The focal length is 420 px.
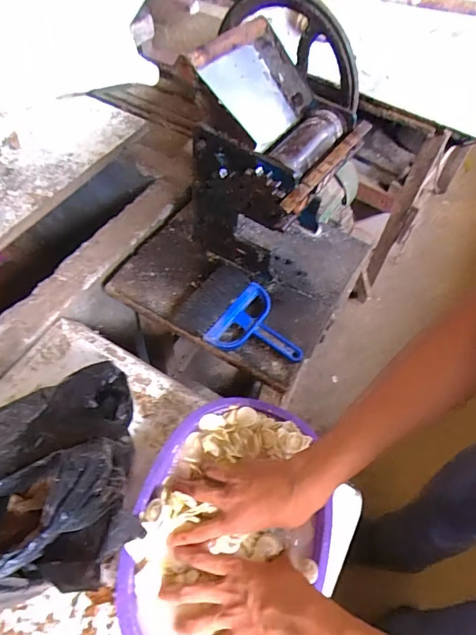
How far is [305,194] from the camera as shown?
0.543 metres

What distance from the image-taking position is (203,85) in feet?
1.756

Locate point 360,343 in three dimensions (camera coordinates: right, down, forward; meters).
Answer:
(0.402, 0.086, 1.387)

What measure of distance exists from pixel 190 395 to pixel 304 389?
2.277 ft

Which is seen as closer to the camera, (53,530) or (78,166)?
(53,530)

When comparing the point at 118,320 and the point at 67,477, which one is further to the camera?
the point at 118,320

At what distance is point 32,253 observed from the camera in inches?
59.68

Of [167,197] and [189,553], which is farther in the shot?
[167,197]

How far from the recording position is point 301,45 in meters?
0.621

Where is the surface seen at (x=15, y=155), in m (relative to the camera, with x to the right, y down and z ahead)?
(-0.463, -0.337, 0.875)

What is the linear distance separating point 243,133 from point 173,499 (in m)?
0.466

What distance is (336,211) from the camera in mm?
1043

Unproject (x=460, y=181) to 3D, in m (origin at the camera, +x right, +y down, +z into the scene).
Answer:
(0.956, -0.584, 1.804)

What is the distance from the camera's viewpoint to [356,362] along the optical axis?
1.348m

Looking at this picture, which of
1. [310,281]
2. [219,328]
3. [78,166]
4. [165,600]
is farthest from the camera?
[78,166]

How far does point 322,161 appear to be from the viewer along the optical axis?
588mm

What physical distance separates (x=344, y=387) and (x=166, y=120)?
0.976 meters

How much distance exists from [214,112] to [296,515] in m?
0.486

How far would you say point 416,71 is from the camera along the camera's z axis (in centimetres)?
82.3

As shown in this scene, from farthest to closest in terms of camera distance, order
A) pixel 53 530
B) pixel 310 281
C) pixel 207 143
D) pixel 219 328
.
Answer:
1. pixel 310 281
2. pixel 219 328
3. pixel 207 143
4. pixel 53 530

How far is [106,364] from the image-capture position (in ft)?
1.954

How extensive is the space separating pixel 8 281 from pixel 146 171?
913mm

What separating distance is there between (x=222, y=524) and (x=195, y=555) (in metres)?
0.044
